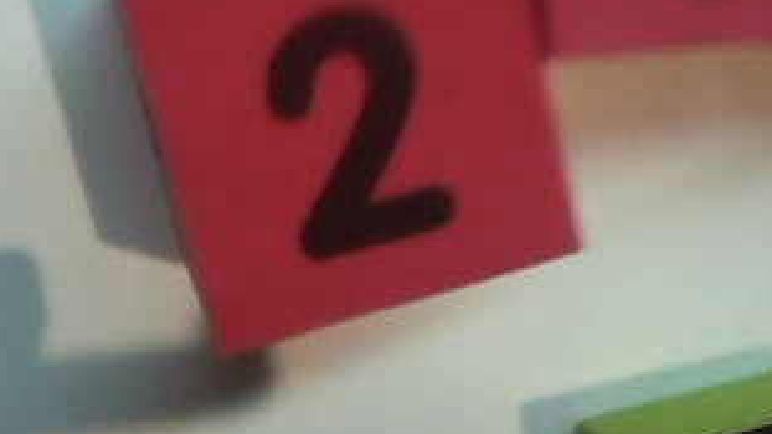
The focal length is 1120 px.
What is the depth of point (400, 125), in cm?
14.2
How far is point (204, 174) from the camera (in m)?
0.136
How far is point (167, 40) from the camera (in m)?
0.134
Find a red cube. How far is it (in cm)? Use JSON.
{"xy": [341, 85], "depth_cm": 14.0}
